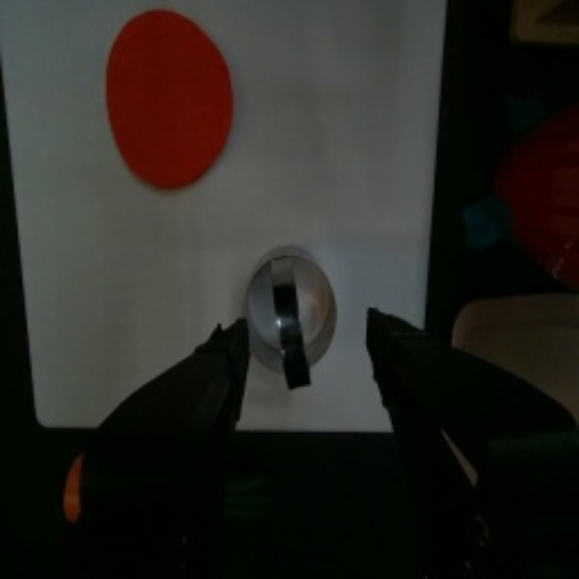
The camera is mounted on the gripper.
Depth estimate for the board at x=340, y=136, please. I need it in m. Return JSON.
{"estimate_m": 0.228}
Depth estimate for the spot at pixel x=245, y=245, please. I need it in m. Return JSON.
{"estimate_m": 0.237}
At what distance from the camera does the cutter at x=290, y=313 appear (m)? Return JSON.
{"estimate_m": 0.182}
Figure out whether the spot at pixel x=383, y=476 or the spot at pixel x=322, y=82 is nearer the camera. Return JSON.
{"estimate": "spot at pixel x=322, y=82"}
